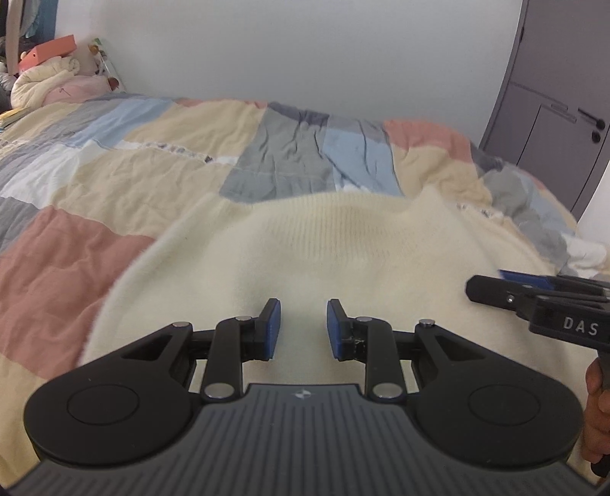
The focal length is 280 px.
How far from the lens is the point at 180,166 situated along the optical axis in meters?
0.392

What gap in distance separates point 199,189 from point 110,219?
0.414ft

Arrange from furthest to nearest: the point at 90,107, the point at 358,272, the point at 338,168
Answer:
the point at 90,107 > the point at 338,168 > the point at 358,272

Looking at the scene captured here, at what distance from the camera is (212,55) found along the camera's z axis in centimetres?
123.0

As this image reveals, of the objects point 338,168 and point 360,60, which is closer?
point 338,168

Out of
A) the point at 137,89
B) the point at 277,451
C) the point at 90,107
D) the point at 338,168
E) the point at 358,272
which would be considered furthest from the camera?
the point at 137,89

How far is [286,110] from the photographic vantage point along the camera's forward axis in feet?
2.126

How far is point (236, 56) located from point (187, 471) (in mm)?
1600

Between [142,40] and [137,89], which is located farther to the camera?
[137,89]

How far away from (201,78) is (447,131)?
1.316 m

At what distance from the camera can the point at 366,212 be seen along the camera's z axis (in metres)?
0.274

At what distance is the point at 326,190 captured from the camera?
1.309ft

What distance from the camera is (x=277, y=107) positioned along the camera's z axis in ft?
2.130

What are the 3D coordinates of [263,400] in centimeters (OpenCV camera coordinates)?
(-0.9, 3.6, 5.6)

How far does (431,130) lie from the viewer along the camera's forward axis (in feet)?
2.115

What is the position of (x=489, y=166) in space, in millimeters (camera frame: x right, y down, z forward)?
(497, -199, 624)

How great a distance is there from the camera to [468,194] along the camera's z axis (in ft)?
1.613

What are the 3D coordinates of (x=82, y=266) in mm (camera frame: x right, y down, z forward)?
(-215, 25, 213)

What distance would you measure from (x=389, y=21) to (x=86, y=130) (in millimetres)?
1367

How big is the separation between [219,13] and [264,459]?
165.3 centimetres

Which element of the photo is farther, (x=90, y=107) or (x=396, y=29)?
(x=396, y=29)

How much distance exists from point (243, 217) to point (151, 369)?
0.209 metres

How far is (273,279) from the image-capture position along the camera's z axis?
20.2 centimetres
